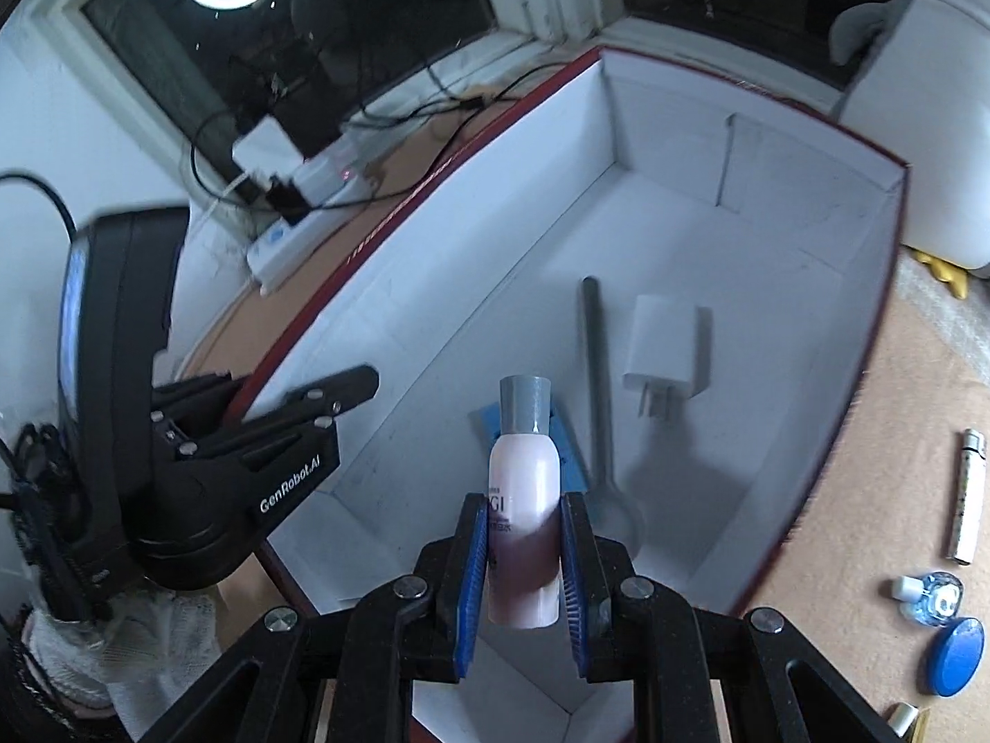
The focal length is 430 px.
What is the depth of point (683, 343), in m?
0.199
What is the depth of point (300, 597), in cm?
12.0
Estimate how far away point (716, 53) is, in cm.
30.5
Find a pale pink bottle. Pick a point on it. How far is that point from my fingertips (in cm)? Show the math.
Where the fingertips would meet: pixel (525, 513), depth: about 12.9 cm
Pale pink bottle: pixel (522, 573), depth: about 10.8 cm
Forward = object depth - fingertip depth = 10.8 - 12.9 = -2.1 cm
Right of the fingertips: about -0.1 cm
Down from the fingertips: about 1.1 cm
Straight-line distance = sqrt(forward^2 + right^2 + down^2) = sqrt((-2.1)^2 + (-0.1)^2 + 1.1^2) = 2.4 cm
